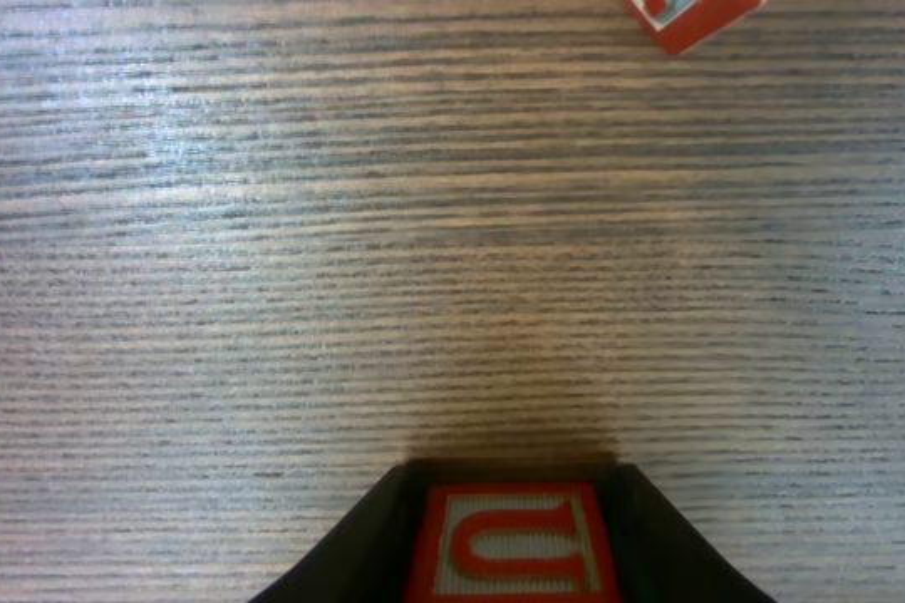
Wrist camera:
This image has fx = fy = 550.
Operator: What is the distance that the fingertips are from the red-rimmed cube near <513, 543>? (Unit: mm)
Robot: 14 mm
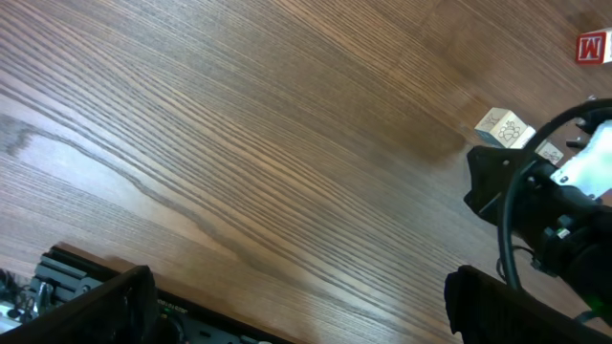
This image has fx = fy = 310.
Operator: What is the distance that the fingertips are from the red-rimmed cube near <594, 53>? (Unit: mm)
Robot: 400 mm
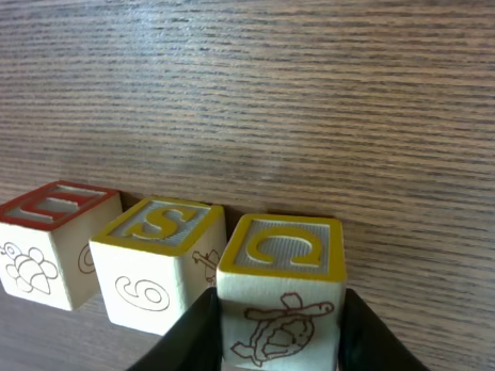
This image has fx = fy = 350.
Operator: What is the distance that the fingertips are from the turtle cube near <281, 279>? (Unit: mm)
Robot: 22 mm
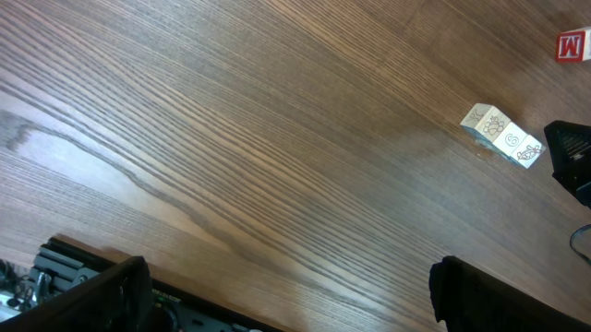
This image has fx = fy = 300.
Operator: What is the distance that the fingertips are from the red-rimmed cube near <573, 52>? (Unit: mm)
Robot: 400 mm
